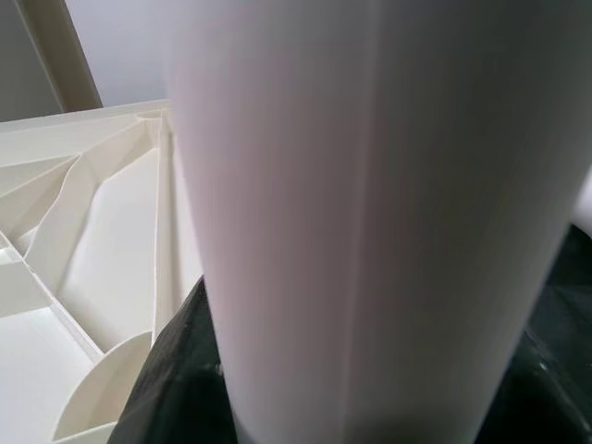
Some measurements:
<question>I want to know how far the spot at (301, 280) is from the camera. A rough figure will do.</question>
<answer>about 55 millimetres</answer>
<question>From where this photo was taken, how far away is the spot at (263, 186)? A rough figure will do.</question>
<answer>about 51 millimetres</answer>
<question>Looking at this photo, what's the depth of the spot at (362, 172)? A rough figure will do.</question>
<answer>about 47 millimetres</answer>
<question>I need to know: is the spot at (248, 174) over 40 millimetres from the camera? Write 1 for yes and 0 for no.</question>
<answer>1</answer>
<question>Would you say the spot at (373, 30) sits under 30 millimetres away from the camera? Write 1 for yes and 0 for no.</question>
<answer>0</answer>
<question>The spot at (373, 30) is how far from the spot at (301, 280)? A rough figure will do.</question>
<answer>about 34 millimetres</answer>
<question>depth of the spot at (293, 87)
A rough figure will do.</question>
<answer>about 45 millimetres</answer>
